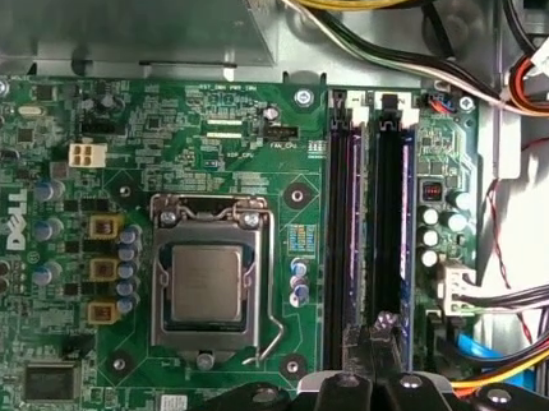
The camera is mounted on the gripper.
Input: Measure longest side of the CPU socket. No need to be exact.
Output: around 0.07 m
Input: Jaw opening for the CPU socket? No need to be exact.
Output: around 0.05 m
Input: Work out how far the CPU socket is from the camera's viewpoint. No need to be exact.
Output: around 0.21 m
